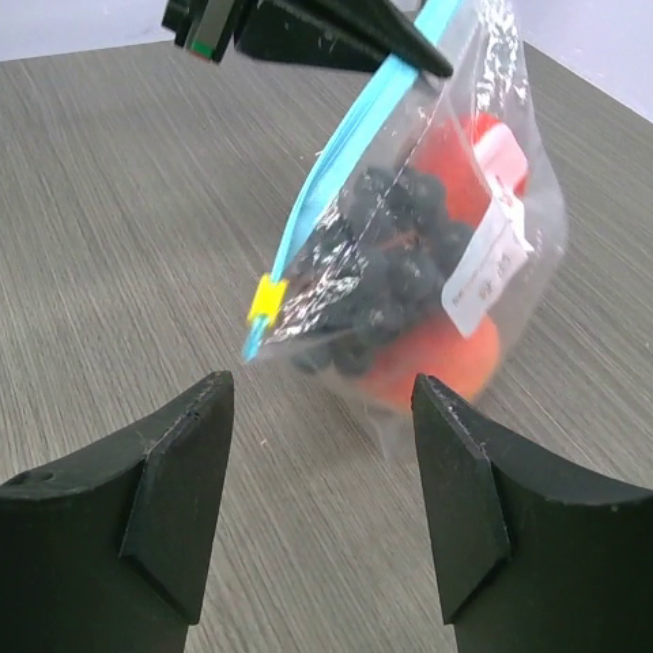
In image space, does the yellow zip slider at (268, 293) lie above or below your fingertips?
above

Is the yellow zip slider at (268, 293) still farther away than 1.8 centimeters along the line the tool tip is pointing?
yes

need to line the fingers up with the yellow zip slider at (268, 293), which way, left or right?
left

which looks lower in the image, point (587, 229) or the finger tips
the finger tips

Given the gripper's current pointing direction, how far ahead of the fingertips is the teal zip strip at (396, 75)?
approximately 11.2 centimeters

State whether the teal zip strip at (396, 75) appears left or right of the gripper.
right

